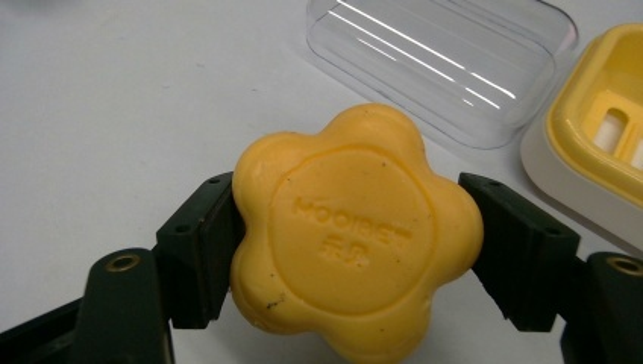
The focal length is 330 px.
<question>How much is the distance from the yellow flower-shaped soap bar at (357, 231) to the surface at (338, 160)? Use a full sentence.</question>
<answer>Taking depth into account, the yellow flower-shaped soap bar at (357, 231) and the surface at (338, 160) are 1.5 cm apart.</answer>
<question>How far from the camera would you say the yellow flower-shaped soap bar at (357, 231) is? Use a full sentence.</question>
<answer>The distance between the lens and the yellow flower-shaped soap bar at (357, 231) is 6.9 cm.</answer>
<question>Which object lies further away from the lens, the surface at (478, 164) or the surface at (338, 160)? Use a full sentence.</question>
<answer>Out of the surface at (478, 164) and the surface at (338, 160), the one further from the camera is the surface at (478, 164).</answer>
